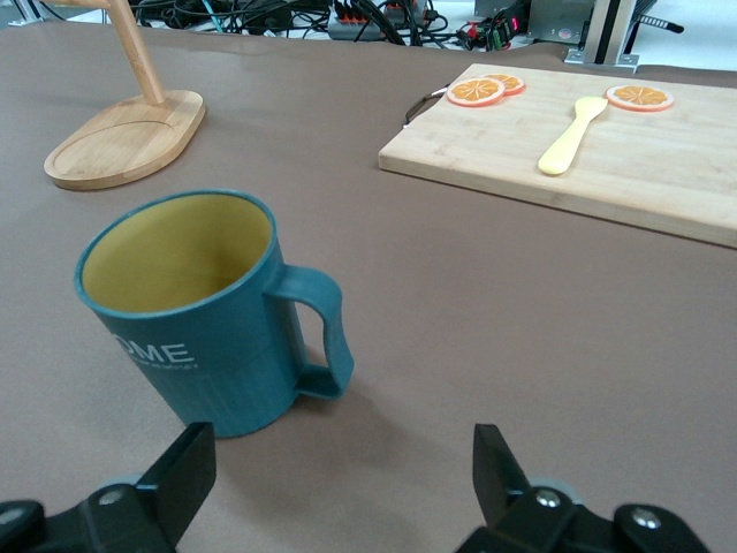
Query: How far forward along the gripper's pointing direction does the handle at (303, 285) sit relative to the gripper's fingertips?
Result: 2.1 centimetres
Query: remaining fingertip advance to the dark teal cup at (188, 281)?
Result: 8.1 centimetres
Query: What's the approach distance from the fingertips to the cutting board at (659, 172)?
Result: 18.6 centimetres
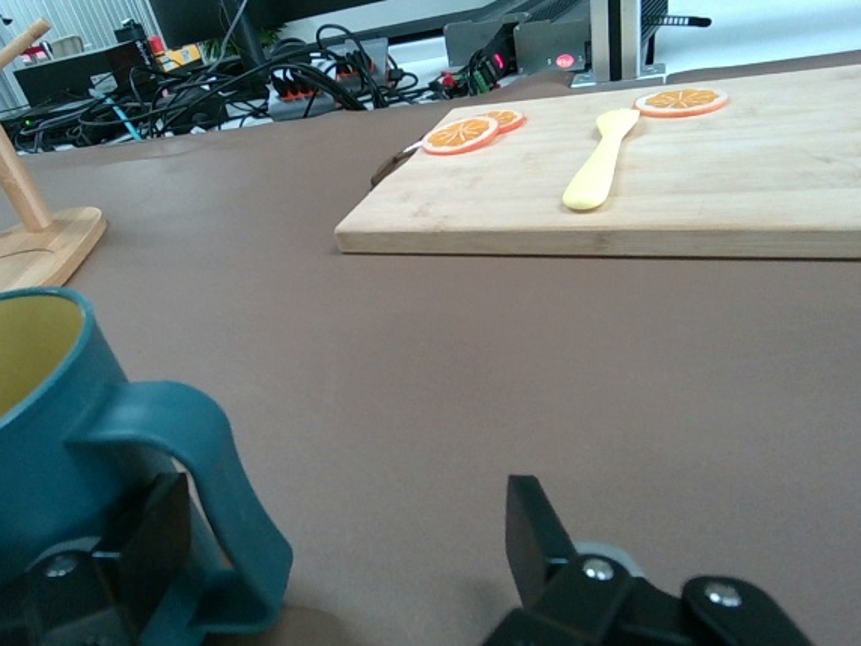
Query: How far forward along the gripper's pointing direction does the cutting board at (756, 178) sit relative to the gripper's fingertips?
Result: 13.9 centimetres
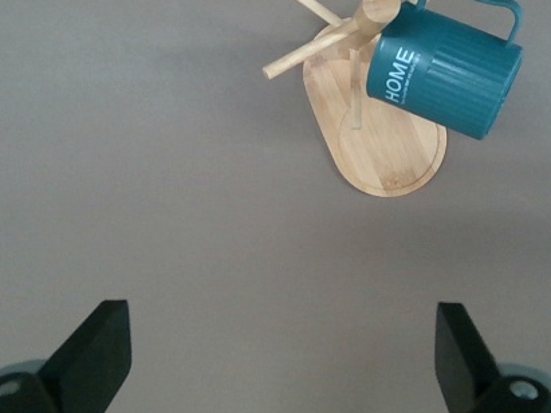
Query: How far forward along the gripper's pointing direction does the dark teal cup at (437, 67) sit relative to the gripper's fingertips?
Result: 21.7 centimetres
